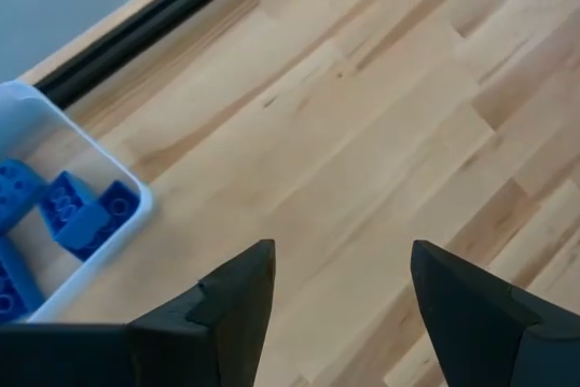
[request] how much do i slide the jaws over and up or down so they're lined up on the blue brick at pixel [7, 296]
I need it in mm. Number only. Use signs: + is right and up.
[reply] (-243, -103)
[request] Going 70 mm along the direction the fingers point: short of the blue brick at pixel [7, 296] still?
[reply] yes
